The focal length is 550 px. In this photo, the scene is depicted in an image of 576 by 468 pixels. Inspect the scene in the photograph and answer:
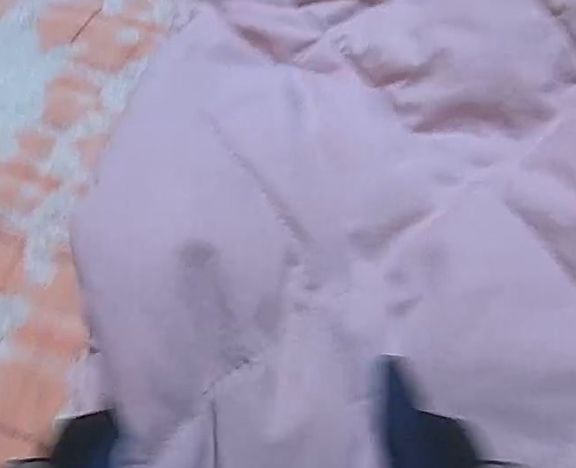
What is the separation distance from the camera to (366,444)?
11.3 cm

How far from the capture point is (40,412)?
0.536 ft

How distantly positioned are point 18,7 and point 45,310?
0.773ft

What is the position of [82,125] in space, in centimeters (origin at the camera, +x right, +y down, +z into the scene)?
(-10.2, -5.5, 25.7)

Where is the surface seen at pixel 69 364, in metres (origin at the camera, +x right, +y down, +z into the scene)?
(-0.076, 0.046, 0.178)

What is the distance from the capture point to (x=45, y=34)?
29.9 cm

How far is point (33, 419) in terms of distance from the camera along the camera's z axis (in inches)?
6.34

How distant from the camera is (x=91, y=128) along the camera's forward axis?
25.8cm

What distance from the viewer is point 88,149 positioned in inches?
9.79

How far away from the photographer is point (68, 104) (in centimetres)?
26.5

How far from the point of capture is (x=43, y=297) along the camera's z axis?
192mm

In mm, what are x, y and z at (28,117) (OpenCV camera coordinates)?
(-131, -60, 252)

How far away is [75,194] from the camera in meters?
0.229
